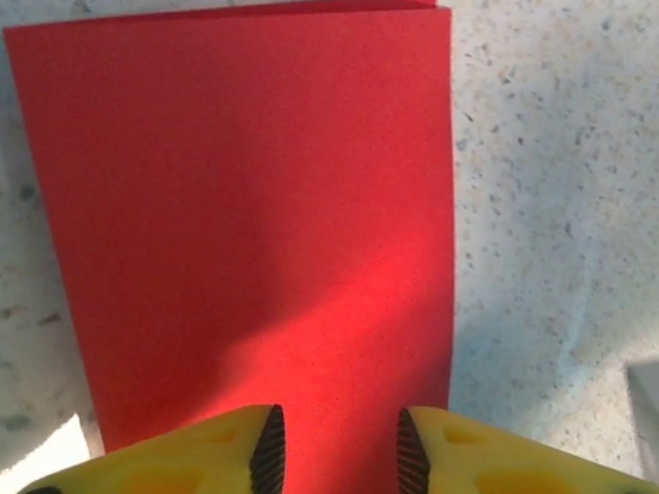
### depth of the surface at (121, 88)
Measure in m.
0.081 meters

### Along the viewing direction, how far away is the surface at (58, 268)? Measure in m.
0.088 meters

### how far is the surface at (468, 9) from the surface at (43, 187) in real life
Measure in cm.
10.5 centimeters

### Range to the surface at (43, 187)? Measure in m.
0.079 meters

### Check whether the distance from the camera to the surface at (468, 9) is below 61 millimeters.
no

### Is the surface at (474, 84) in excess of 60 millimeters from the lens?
yes

